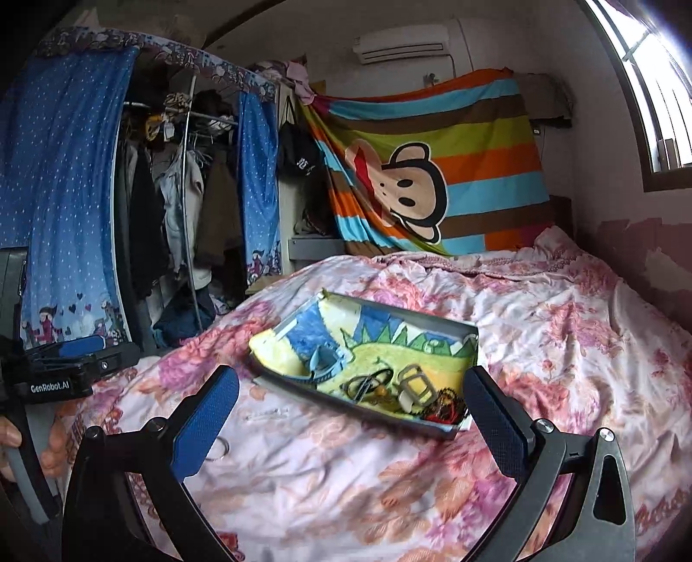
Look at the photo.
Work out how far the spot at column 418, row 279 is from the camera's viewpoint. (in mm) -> 1106 mm
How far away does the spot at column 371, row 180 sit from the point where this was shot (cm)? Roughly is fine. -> 161 cm
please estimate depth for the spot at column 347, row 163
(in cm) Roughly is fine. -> 155 cm
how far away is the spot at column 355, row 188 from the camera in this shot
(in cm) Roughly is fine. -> 153 cm
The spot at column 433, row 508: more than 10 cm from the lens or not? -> yes
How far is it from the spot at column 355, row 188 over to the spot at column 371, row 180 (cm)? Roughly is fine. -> 16 cm
